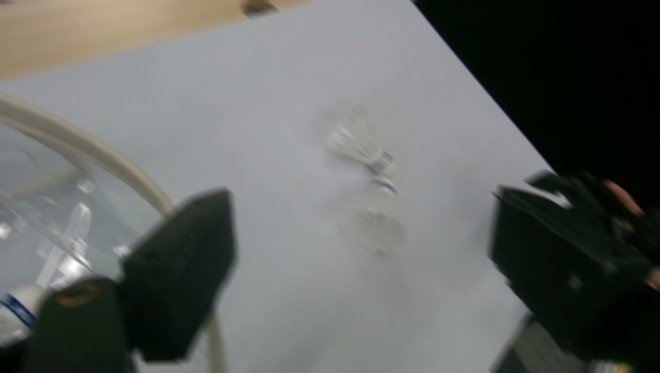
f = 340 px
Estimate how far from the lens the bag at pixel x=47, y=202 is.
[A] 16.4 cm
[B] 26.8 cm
B
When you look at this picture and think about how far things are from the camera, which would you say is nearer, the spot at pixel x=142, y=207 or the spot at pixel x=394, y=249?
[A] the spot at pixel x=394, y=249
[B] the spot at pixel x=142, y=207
B
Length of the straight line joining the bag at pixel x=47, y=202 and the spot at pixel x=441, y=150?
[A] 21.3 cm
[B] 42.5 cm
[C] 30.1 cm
B
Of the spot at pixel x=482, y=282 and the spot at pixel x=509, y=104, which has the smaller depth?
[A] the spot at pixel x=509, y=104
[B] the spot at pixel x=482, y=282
B
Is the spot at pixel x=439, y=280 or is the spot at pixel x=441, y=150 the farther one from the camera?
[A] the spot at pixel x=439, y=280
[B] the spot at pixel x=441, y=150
B
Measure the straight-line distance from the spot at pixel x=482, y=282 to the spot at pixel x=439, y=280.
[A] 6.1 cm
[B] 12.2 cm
A
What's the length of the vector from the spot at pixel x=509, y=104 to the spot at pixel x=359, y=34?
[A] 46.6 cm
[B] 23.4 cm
A
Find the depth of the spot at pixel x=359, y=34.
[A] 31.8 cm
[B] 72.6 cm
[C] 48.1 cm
C
